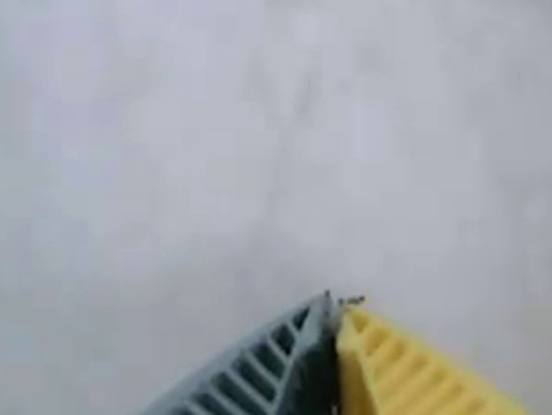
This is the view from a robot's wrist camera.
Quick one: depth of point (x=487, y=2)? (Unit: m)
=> I'd say 0.162 metres.
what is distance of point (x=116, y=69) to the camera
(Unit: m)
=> It's 0.169 metres away.
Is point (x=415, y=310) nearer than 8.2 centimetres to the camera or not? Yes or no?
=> no
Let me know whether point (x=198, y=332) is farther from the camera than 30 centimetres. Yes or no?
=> no
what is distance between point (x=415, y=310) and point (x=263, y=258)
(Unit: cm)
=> Straight line: 3.0 centimetres.
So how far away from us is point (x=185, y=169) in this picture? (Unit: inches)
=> It's 6.3 inches away.
